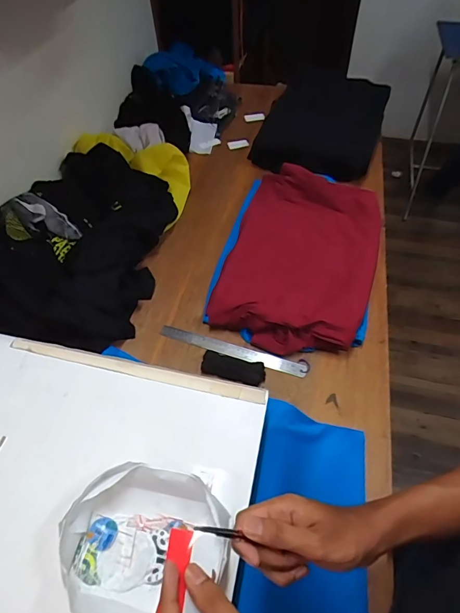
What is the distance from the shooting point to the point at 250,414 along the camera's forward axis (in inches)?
23.15

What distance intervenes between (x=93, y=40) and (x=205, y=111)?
1.309ft

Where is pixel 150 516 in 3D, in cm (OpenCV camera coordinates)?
(-10.1, 26.6, 50.3)

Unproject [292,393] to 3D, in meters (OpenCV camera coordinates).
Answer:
(0.124, 0.173, 0.786)

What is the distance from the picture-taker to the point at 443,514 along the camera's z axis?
0.369 metres

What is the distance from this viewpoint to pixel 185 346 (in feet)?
2.805

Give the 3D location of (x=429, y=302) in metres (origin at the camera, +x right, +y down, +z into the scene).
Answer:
(0.951, -0.021, 1.888)

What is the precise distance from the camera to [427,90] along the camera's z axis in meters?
2.009

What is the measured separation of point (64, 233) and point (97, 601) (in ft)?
2.377

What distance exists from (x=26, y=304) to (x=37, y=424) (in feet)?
1.069

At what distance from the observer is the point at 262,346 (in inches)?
33.10

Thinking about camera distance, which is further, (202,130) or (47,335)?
(202,130)

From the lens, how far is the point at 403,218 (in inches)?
90.51

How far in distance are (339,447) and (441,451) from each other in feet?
3.294

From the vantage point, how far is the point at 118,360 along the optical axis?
0.649 metres

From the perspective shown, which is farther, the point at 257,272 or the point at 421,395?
the point at 421,395

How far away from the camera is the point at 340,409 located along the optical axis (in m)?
0.768

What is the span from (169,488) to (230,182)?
93.2cm

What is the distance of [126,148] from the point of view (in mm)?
1121

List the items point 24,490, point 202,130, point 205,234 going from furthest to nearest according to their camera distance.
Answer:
point 202,130
point 205,234
point 24,490

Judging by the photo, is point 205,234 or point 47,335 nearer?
point 47,335

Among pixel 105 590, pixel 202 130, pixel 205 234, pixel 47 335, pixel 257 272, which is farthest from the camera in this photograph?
pixel 202 130

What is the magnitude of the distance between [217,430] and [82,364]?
243 millimetres
